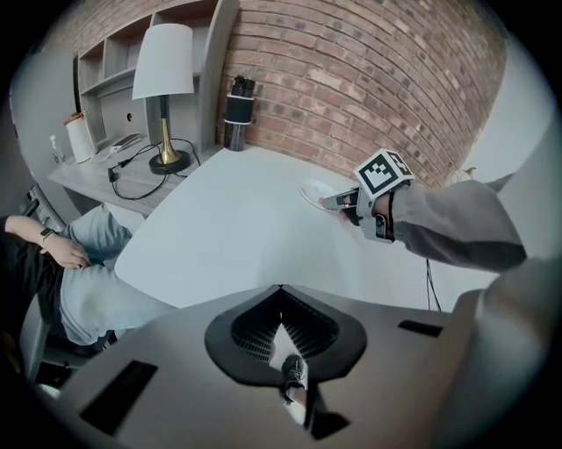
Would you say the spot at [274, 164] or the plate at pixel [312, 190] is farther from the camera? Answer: The spot at [274, 164].
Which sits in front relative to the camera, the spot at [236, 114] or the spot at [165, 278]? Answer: The spot at [165, 278].
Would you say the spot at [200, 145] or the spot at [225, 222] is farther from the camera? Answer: The spot at [200, 145].
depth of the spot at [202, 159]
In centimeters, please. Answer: 39.8 centimeters.
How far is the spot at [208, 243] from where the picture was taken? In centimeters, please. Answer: 20.0 centimeters.
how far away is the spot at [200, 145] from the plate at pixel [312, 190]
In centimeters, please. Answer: 43.0 centimeters.
